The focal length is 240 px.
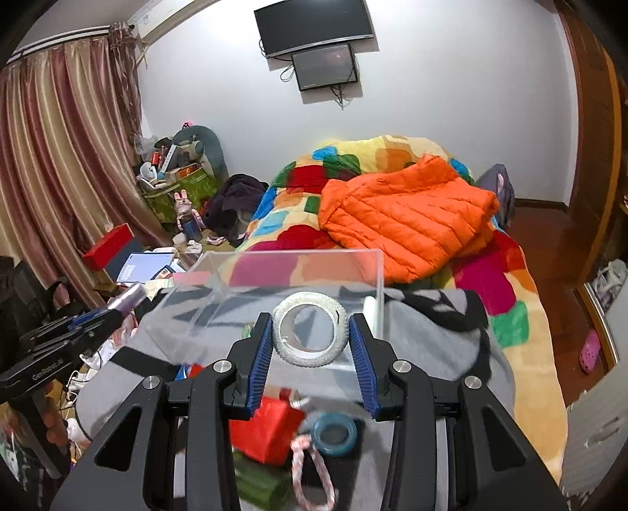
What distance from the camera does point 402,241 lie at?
0.489 m

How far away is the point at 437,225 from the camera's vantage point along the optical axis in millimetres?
451

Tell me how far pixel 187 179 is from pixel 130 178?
1.931ft

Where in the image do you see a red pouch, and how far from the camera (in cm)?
(267, 430), 15.3 cm

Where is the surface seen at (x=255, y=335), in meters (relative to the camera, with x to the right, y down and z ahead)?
(-0.022, 0.032, 0.097)

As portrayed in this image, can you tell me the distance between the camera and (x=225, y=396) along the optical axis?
65 millimetres

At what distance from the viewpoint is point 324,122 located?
1516 mm

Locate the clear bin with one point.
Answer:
(376, 275)

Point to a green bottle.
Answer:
[255,483]

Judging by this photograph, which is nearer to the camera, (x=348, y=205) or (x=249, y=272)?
(x=249, y=272)

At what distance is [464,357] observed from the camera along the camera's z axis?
204 millimetres

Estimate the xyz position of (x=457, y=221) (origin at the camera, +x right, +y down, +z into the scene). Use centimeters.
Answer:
(31.0, -8.3, 43.5)

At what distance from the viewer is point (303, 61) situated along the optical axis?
118.8 centimetres

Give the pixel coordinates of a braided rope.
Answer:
[309,467]

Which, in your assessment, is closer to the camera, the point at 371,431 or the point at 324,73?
the point at 371,431

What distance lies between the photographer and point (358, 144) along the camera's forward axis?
855 millimetres

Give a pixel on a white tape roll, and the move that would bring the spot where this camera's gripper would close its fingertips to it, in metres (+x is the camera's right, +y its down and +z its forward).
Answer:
[339,316], offset (0.014, -0.010, -0.016)

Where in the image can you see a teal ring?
(334,434)

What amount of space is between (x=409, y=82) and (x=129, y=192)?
2.199m

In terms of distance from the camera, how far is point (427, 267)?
43.9 cm

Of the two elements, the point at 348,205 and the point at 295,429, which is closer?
the point at 295,429

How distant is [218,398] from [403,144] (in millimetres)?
947

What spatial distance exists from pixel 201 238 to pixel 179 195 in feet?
0.926
